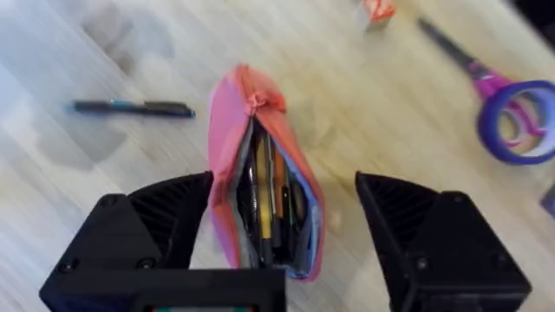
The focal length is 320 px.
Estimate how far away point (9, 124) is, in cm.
35.7
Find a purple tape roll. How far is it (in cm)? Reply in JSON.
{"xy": [520, 121], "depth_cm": 38.2}
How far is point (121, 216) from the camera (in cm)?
13.4
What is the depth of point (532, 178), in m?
0.392
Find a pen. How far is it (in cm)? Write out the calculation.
Pixel: (134, 107)
Endpoints: (66, 106), (193, 110)
Size in pixels = √((193 − 66)² + (110 − 106)²) = 127 px
Real size ≈ 14.6 cm
Distance = focal length × real size / size in pixels = 320 × 14.6 / 127 = 36.8 cm
